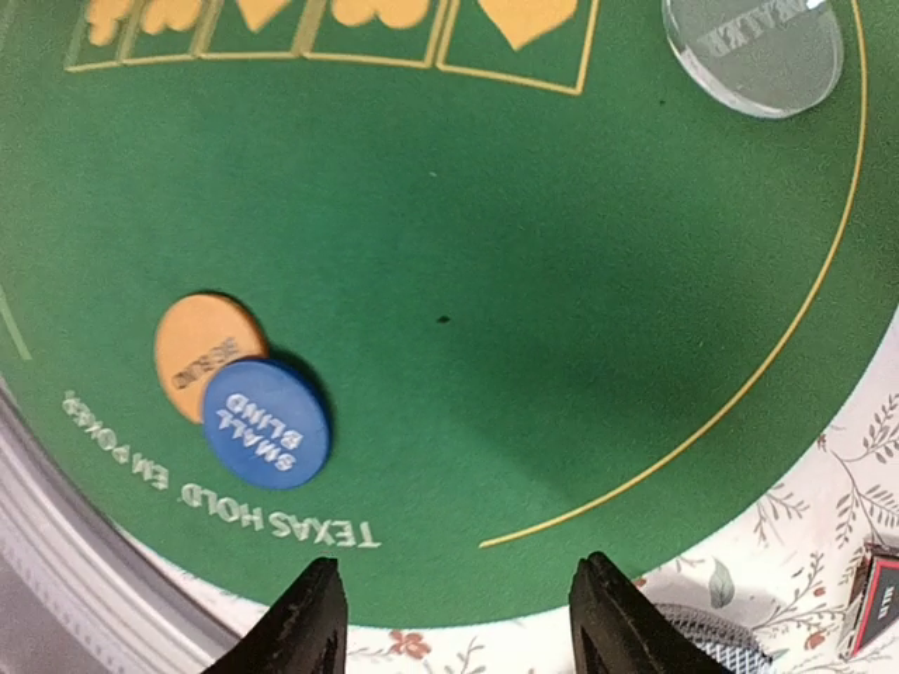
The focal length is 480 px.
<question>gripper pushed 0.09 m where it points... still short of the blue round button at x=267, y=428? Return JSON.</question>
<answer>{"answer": false}</answer>
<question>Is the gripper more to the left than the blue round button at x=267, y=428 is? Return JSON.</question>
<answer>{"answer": false}</answer>
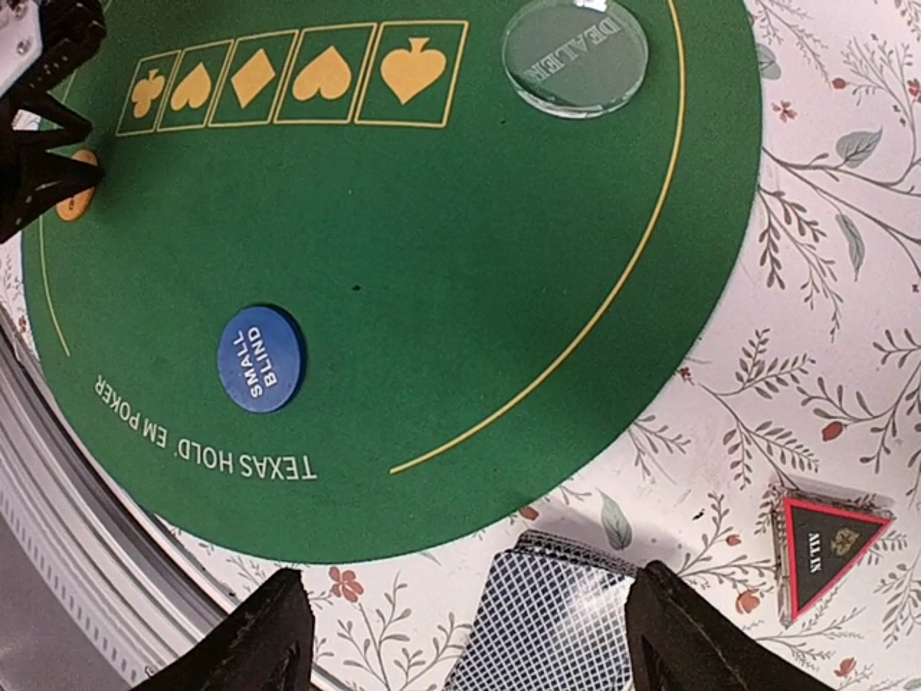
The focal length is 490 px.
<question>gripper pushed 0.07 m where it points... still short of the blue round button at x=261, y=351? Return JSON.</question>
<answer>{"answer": true}</answer>
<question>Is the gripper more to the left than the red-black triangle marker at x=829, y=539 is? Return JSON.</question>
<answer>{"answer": true}</answer>
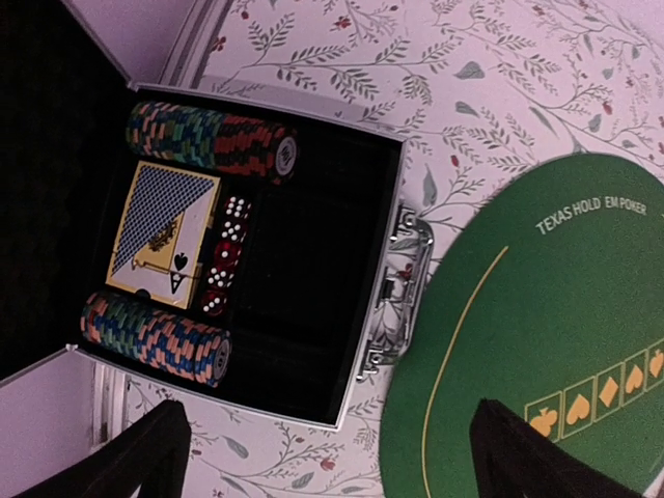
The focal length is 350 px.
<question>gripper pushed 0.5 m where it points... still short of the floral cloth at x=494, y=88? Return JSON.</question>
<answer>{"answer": false}</answer>
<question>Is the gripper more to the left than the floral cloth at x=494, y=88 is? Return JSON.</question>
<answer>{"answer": true}</answer>
